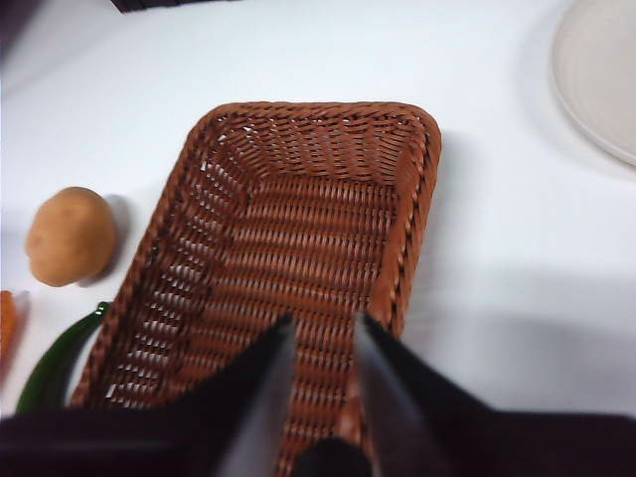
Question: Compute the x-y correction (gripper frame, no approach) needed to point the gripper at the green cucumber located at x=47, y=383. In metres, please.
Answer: 0.227 metres left, 0.171 metres down.

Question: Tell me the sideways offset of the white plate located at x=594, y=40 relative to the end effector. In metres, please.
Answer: 0.201 metres right.

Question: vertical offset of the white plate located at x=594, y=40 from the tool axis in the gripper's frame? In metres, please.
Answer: 0.088 metres up.

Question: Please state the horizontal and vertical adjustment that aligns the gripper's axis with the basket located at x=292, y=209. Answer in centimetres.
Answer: 2.8 centimetres left, 4.0 centimetres down.

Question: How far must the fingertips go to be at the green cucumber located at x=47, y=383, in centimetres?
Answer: Approximately 34.4 centimetres.

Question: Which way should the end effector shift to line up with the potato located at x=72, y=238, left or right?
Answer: Left.

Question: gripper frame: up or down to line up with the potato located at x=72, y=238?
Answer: Down.

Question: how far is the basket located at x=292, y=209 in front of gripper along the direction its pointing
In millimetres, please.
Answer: Approximately 248 millimetres.

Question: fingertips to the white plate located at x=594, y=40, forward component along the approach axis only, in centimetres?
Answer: Approximately 26.3 centimetres.

